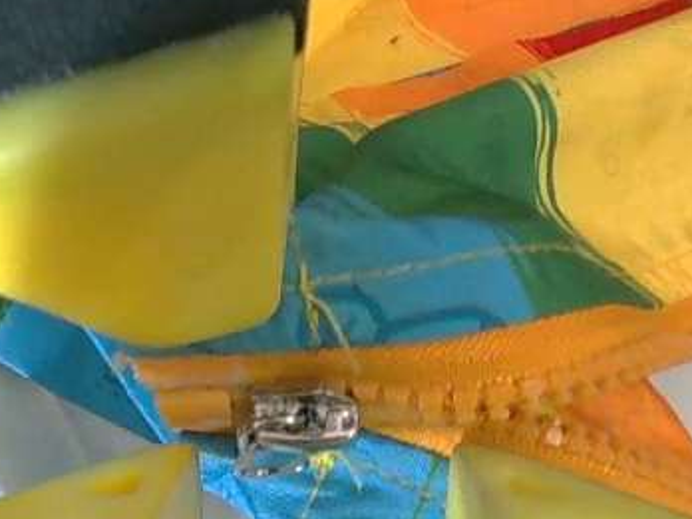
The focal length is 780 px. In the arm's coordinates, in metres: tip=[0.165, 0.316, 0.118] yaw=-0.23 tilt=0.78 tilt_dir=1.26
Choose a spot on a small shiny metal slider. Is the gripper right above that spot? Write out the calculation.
Small shiny metal slider: at (299, 420)
Spot straight below the gripper: (291, 470)
Error right in the picture ≈ -0.004 m
Error up in the picture ≈ 0.007 m
Picture right, in the arm's axes = (cos(yaw), sin(yaw)) = (cos(-0.23), sin(-0.23)) = (0.974, -0.228)
Picture up, in the arm's axes = (-sin(yaw), cos(yaw)) = (0.228, 0.974)
Move = error right × picture right + error up × picture up = -0.004 × (0.974, -0.228) + 0.007 × (0.228, 0.974) = (-0.002, 0.008) m
Target = tip + move = (0.165, 0.316) + (-0.002, 0.008) = (0.163, 0.324) m
Distance to move = √((-0.002)² + 0.008²) = 0.008 m
Lined up (within 0.02 m)? 0.008 < 0.02, so yes
